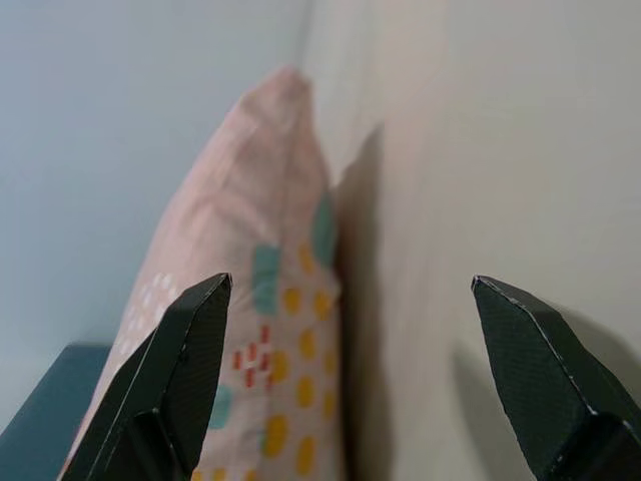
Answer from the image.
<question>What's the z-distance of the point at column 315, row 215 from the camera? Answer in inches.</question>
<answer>9.8 in</answer>
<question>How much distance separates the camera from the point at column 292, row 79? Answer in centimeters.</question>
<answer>28.0 cm</answer>
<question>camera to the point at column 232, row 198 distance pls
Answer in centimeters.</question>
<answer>22.3 cm</answer>
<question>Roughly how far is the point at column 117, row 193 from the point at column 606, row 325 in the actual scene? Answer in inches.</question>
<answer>37.4 in</answer>
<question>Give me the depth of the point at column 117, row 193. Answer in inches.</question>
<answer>34.8 in</answer>
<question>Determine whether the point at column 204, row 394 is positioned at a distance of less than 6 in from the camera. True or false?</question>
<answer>true</answer>
